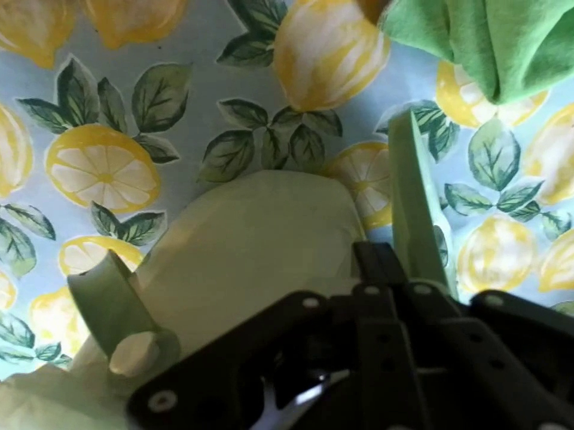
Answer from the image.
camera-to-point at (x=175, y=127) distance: 313 millimetres
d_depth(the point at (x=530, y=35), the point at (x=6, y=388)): 81 millimetres
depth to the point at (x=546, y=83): 254 millimetres
